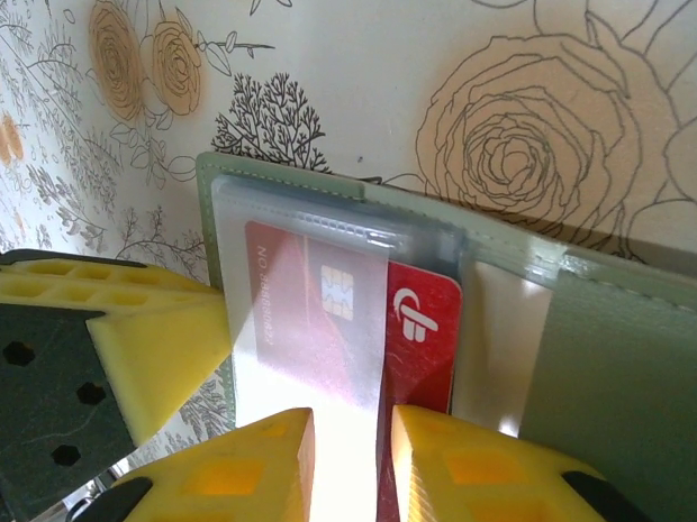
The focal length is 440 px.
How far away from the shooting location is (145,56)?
0.139 metres

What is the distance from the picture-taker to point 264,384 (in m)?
0.125

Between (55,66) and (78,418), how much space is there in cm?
16.4

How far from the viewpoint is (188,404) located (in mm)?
211

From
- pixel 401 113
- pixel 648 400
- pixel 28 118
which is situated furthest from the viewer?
pixel 28 118

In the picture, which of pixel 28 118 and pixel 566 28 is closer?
pixel 566 28

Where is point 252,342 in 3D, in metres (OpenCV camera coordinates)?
(-0.027, 0.023, 0.122)

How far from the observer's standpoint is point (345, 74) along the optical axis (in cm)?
8.9

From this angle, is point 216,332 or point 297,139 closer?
point 297,139

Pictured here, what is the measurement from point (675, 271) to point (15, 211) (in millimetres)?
414

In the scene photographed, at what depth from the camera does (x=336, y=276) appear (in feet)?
0.301

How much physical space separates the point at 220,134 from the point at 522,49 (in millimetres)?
86

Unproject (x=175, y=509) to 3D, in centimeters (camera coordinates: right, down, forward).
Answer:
(-2.3, 3.3, 5.7)

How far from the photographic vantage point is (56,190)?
0.247 m

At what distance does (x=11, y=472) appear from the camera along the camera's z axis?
4.03 inches

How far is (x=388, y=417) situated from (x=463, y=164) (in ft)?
0.182

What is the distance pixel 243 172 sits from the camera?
121 mm

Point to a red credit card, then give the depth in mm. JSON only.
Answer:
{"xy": [425, 328], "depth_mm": 81}
